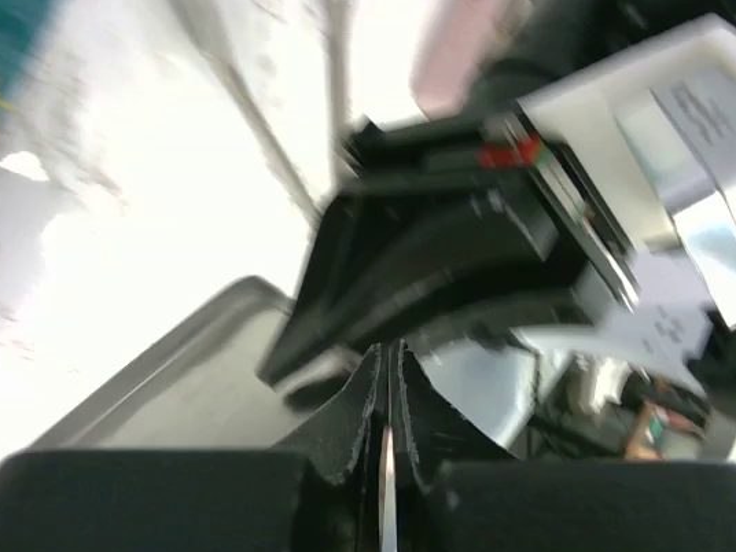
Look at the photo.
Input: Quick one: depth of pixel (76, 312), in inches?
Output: 13.6
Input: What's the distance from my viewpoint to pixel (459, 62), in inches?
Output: 20.7
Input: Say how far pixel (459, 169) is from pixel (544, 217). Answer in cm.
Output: 3.0
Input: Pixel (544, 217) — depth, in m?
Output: 0.141
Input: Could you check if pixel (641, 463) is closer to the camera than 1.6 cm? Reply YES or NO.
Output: NO
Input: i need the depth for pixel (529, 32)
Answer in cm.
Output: 19.3
